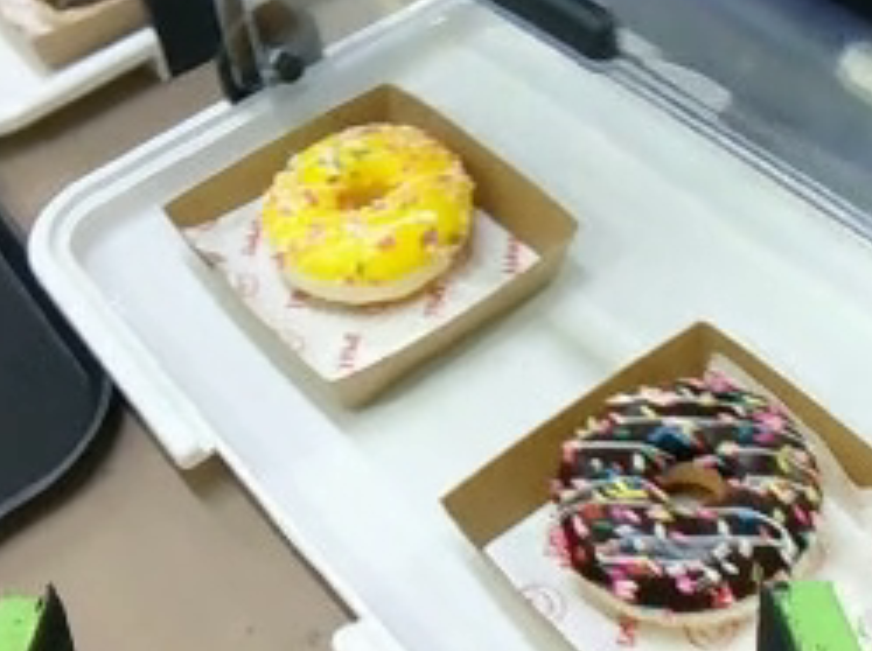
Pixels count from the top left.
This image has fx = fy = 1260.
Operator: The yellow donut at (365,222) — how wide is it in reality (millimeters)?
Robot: 91 mm
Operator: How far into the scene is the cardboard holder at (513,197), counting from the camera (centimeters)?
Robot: 55.3 cm
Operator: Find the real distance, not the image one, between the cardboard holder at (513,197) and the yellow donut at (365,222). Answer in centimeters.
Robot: 6.7 cm
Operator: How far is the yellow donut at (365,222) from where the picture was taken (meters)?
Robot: 0.531 m
